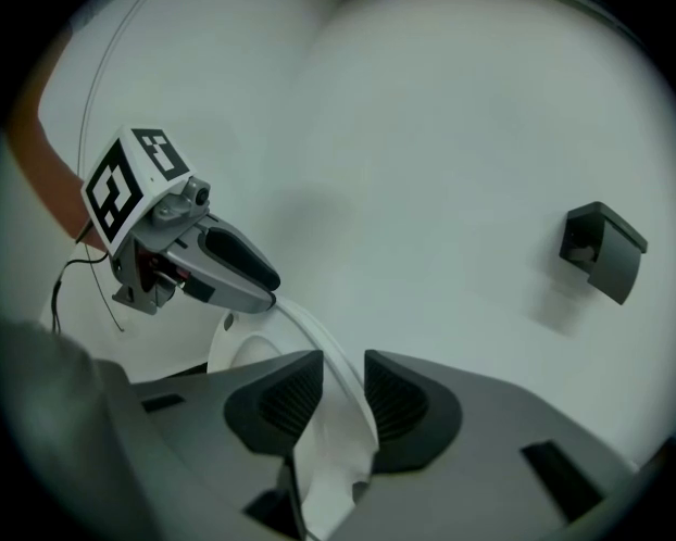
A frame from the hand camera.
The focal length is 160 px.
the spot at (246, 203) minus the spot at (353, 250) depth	184 mm
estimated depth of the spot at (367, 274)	357 mm
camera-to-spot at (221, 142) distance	448 mm
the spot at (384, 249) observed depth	341 mm
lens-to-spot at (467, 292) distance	262 mm
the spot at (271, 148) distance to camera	510 mm
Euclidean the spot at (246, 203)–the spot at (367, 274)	534 mm
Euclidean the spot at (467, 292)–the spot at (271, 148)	751 mm
